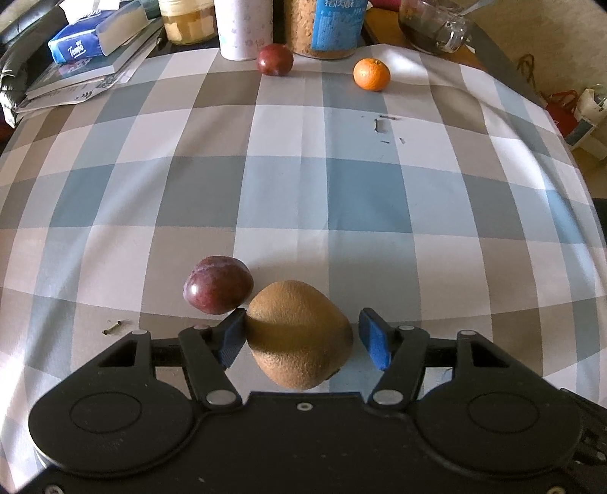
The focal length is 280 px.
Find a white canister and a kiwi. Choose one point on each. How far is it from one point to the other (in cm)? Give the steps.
White canister: pixel (243, 21), depth ≈ 22.3 cm
Kiwi: pixel (298, 335), depth ≈ 12.2 cm
Offset across the image ≈ 28.4 cm
Depth offset = 22.3 − 12.2 = 10.1 cm
Total distance = √(offset across the image² + depth offset²) = √(28.4² + 10.1²) = 30.1 cm
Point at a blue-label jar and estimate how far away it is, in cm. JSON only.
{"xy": [321, 28], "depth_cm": 23.3}
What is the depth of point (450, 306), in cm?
18.3
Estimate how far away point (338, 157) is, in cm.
22.2
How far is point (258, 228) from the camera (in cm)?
19.5
